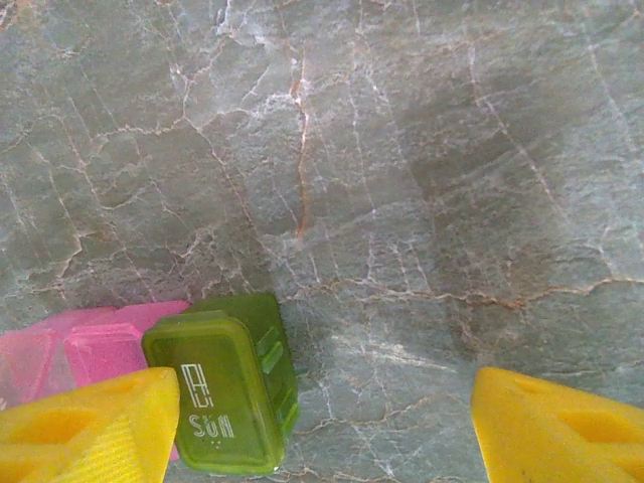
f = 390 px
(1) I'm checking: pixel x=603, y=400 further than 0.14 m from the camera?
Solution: nope
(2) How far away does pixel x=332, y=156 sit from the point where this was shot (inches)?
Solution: 3.7 in
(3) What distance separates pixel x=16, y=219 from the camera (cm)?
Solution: 13.2 cm
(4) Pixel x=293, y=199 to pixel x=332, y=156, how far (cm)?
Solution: 1.5 cm
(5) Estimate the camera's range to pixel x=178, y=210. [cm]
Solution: 11.1 cm
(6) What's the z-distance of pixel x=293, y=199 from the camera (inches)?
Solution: 3.9 in
